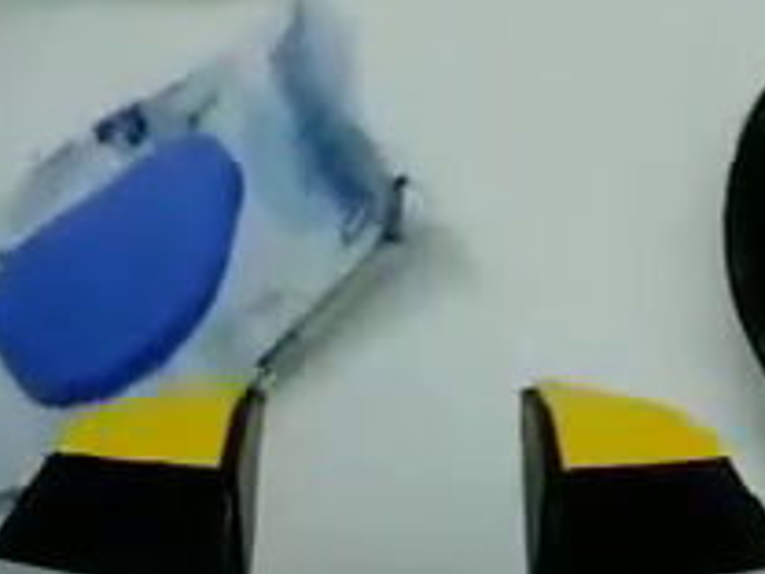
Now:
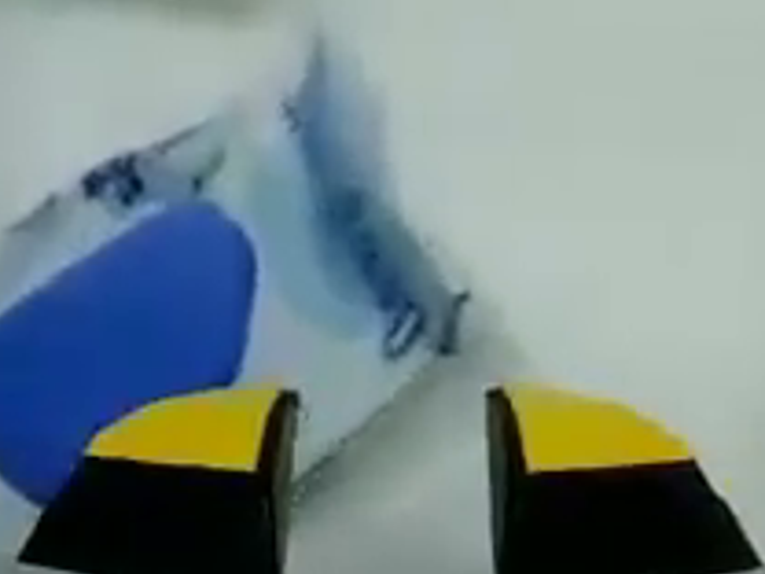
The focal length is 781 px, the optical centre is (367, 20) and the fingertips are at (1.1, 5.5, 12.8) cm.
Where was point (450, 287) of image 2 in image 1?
[393, 174]
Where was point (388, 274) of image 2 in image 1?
[345, 172]
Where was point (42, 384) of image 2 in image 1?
[57, 300]
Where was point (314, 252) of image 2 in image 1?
[292, 168]
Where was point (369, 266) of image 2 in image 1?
[335, 174]
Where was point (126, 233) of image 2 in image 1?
[130, 170]
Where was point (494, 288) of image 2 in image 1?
[440, 188]
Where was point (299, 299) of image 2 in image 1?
[278, 206]
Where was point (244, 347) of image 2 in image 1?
[229, 252]
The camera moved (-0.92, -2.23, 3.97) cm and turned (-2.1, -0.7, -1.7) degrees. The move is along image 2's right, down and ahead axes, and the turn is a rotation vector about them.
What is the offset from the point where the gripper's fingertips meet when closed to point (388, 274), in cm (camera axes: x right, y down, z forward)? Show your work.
In image 1: (345, 172)
Lens distortion: small
Corrected for the turn = (345, 172) rotated by (2.1, 0.7, 1.7) degrees = (351, 142)
Shift in y = 142 - 274 = -132 px
Pixels from centre = 142 - 20 = 122 px
Depth = (focal length * move down - pixels from centre * move ahead) / shift = (781 * (-2.23) - 122 * 3.97) / (-132) = (-1741.63 - 484.34) / (-132) = -2225.97 / (-132) = 16.9 cm
Right of the camera: about 0.5 cm
Down from the camera: about 5.7 cm
Offset = (right, down, depth) - fingertips = (0.5, 5.7, 16.9) - (1.1, 5.5, 12.8) = (-0.6, 0.2, 4.1) cm
Between the fingers? no
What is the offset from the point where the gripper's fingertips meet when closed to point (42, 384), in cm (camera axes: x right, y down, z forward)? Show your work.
In image 1: (57, 300)
Lens distortion: too large to triangulate
Depth by eye: about 19.0 cm
Right of the camera: about -9.2 cm
Down from the camera: about 10.3 cm
Offset = (right, down, depth) - fingertips = (-9.2, 10.3, 19.0) - (1.1, 5.5, 12.8) = (-10.3, 4.8, 6.2) cm
Between the fingers? no
